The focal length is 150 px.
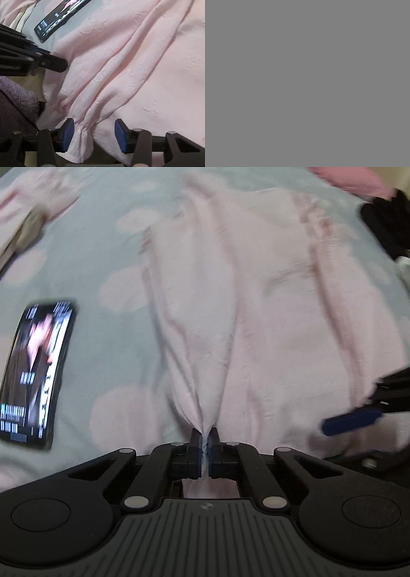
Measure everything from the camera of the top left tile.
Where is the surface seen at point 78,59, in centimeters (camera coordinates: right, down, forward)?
(-3.5, -3.5, 23.1)

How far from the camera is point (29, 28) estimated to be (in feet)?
1.15

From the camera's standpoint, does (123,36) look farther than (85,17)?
No

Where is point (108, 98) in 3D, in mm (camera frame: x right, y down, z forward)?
(7, 18, 191)

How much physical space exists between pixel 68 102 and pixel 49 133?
0.408 feet

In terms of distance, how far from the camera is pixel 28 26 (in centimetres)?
36.2

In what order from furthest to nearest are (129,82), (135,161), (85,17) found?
(85,17) → (129,82) → (135,161)

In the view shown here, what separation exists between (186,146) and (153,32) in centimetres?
16.7

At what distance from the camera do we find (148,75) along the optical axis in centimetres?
18.8

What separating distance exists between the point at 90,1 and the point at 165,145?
306 mm

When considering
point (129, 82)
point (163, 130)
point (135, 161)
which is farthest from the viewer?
point (129, 82)

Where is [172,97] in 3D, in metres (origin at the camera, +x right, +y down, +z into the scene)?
(0.080, 0.016, 0.168)

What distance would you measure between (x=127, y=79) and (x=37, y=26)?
0.831ft

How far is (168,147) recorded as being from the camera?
0.246ft

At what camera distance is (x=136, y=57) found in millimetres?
202

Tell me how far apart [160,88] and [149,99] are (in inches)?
0.76

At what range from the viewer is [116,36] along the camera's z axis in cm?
22.0

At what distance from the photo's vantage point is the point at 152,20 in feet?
0.68

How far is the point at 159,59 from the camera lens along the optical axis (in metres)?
0.19

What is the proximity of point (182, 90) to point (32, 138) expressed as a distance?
16.0 cm

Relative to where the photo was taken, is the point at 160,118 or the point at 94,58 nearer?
the point at 160,118

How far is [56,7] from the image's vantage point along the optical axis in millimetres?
323

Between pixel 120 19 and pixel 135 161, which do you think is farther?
pixel 120 19
